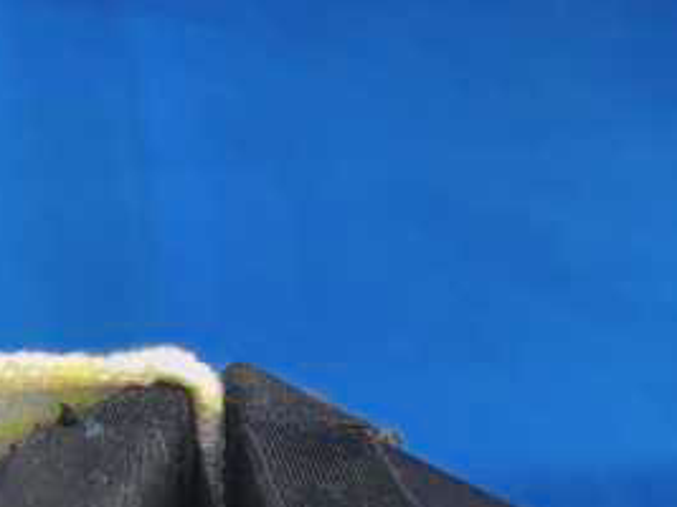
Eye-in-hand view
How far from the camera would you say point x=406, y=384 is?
0.325 m

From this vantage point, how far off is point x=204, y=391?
0.151 m

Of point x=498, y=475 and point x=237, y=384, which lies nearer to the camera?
point x=237, y=384

